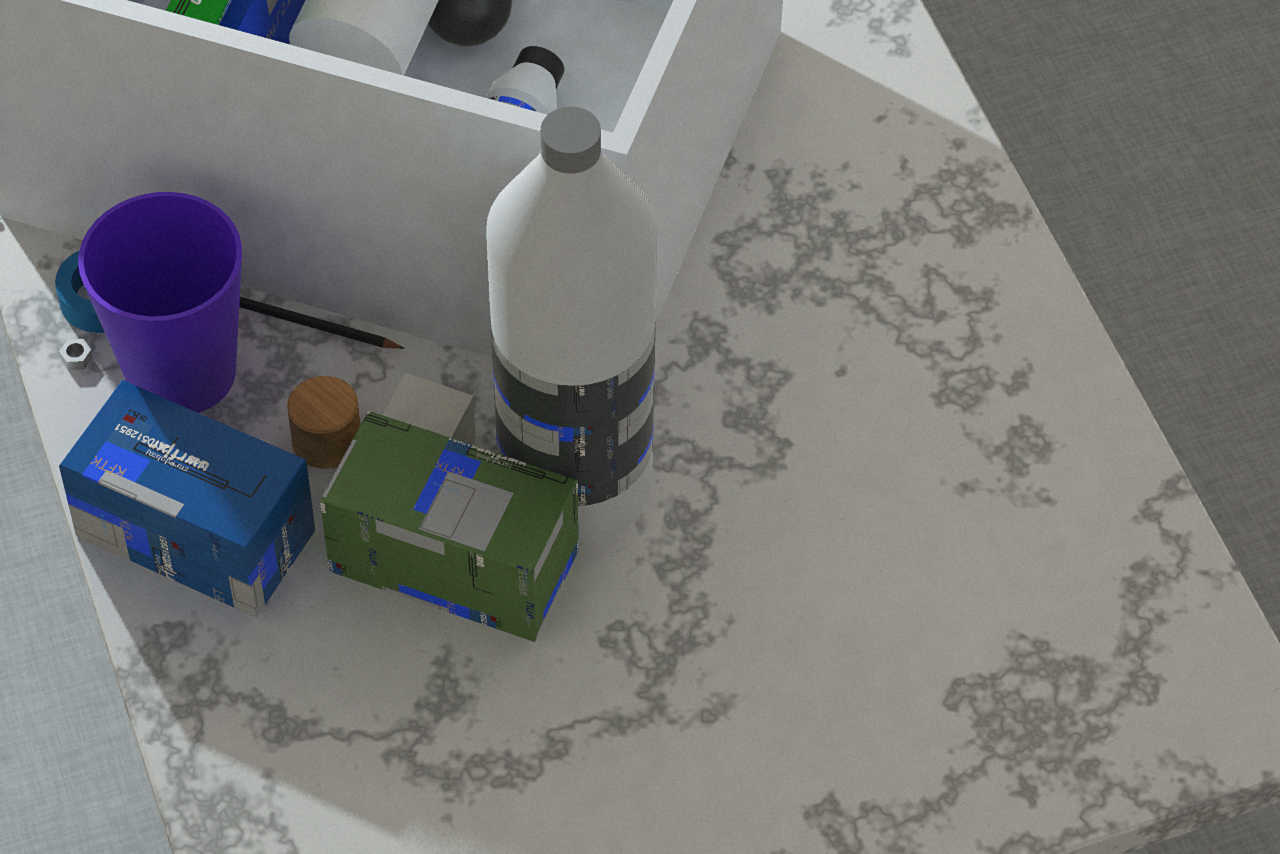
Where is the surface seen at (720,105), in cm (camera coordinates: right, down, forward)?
(4.8, -19.1, 193.9)

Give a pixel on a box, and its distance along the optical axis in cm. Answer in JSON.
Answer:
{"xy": [451, 525], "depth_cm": 176.4}

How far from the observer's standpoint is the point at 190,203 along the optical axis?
184.5cm

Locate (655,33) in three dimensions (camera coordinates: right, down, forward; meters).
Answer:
(0.010, -0.248, 2.061)

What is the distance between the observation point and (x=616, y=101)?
6.655ft

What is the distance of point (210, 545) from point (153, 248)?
0.200 meters

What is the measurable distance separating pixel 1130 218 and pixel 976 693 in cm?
146.4

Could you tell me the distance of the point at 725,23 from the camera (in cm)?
188.4

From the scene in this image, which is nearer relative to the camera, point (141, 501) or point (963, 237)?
point (141, 501)

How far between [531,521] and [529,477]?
2.9 centimetres

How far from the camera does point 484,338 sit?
190.5 centimetres

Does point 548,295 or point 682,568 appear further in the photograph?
point 682,568

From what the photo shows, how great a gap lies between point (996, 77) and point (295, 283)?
1494mm

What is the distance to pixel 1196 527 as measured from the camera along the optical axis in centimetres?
185.5

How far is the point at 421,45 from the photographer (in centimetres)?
205.3

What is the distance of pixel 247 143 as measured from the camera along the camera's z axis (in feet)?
6.005

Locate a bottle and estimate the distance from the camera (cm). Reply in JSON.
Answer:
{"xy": [576, 322], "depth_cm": 167.2}

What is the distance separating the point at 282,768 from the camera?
5.779 ft

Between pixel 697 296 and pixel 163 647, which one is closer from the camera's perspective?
pixel 163 647
